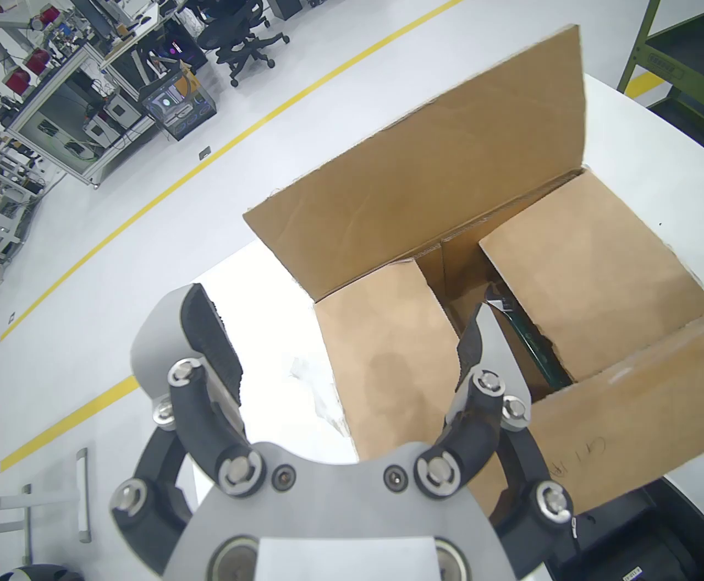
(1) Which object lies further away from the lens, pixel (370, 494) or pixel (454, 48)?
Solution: Pixel (454, 48)
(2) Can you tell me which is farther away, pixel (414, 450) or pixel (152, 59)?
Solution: Pixel (152, 59)
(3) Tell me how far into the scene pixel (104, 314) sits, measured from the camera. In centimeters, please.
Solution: 179.0 centimeters
